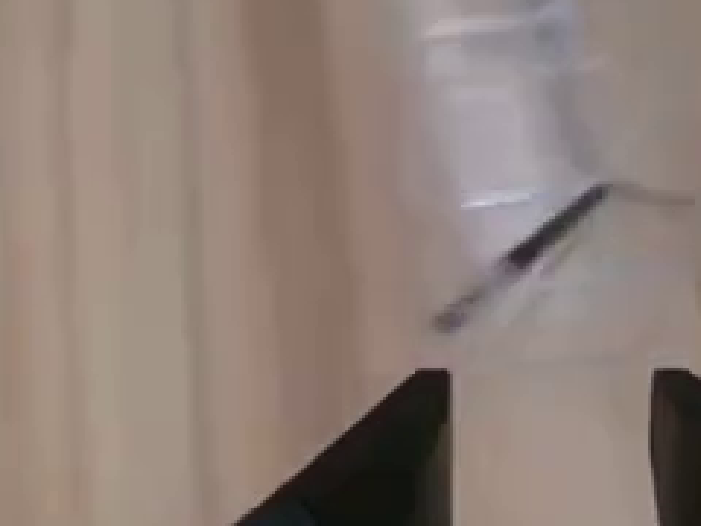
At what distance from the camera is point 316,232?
0.306m

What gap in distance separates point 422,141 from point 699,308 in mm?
106

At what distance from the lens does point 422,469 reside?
0.081 m

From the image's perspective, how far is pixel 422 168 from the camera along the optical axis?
1.026 feet

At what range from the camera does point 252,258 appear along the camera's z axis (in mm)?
304

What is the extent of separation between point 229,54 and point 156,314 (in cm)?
9.4

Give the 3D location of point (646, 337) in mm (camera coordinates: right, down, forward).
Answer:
(94, 23, 290)

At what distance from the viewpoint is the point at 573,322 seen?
292mm

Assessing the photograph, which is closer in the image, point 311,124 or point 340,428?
point 340,428

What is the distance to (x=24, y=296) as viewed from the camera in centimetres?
30.2

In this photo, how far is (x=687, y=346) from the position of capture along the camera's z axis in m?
0.288

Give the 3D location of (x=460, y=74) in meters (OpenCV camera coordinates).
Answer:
(0.039, -0.065, 0.324)

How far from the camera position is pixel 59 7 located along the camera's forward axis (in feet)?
1.107

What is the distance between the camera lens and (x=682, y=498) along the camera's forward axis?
0.090 metres

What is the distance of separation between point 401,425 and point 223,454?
0.202 m

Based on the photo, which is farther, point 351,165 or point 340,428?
point 351,165

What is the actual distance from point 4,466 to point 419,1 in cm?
20.1

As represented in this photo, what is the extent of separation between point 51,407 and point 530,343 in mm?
144

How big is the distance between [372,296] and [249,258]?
0.133 feet

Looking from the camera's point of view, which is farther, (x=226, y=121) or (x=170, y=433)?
(x=226, y=121)

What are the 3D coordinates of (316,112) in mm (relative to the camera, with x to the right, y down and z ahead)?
(-10, -50, 321)
